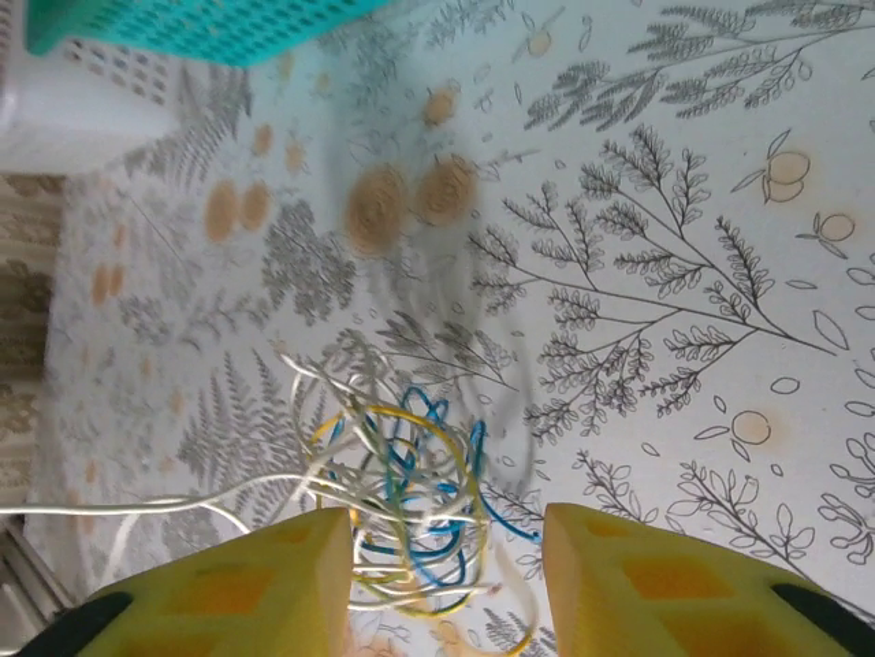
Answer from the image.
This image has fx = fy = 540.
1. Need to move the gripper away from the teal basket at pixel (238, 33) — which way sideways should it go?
right
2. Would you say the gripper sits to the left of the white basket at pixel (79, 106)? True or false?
false
